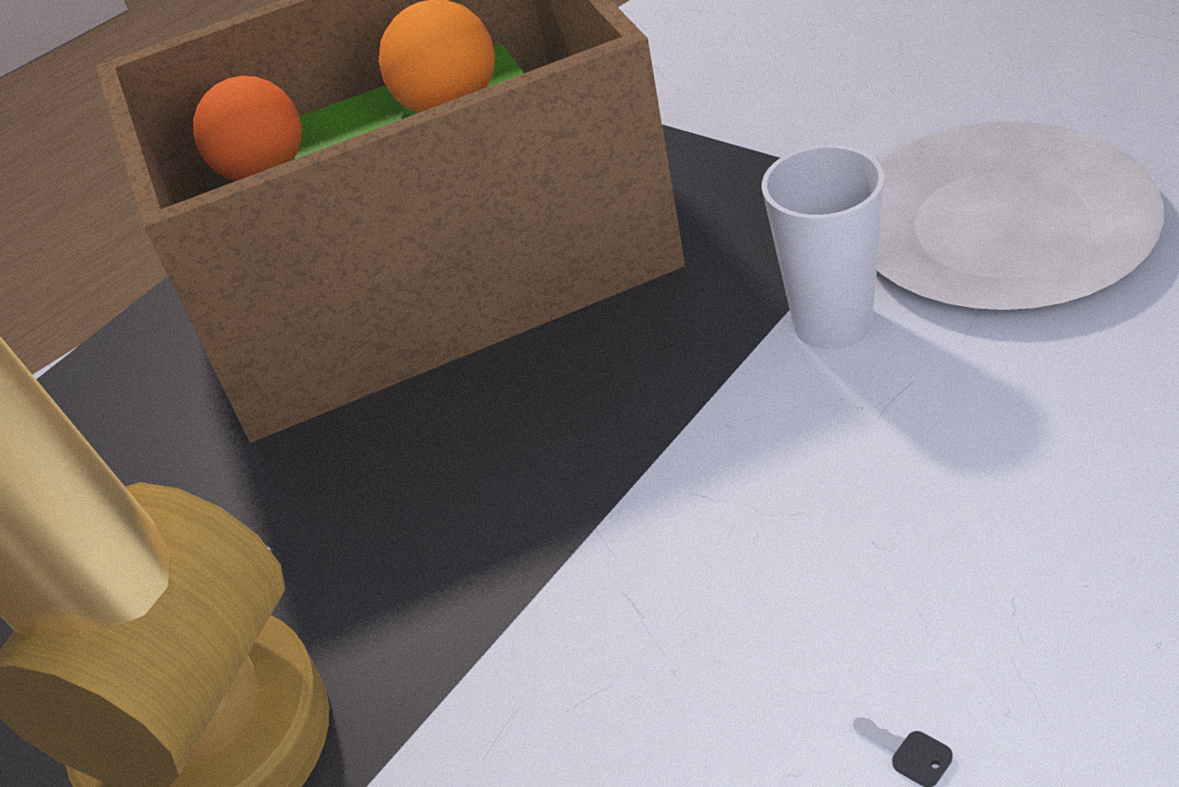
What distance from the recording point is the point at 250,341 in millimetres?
834

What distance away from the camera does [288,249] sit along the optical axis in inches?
31.73

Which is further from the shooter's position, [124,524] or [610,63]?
[610,63]

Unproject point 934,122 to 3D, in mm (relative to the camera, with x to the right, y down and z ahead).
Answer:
(242, -190, 994)

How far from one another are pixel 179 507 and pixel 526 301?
0.307 meters

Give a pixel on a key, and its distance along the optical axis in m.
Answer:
[910, 752], 0.649 m

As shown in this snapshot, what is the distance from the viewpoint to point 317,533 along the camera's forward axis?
0.816 metres

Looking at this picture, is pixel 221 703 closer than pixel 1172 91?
Yes

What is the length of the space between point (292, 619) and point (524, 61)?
1.460 ft

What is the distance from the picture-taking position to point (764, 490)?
781 millimetres

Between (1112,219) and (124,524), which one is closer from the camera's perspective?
(124,524)

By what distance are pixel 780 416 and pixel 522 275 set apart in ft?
0.611

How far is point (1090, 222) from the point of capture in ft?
2.902

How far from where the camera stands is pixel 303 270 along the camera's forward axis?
818mm

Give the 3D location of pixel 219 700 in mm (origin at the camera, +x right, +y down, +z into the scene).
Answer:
(-169, 141, 649)

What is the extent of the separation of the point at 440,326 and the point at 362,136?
0.141 m

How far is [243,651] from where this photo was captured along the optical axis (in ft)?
2.169

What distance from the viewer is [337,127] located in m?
0.930
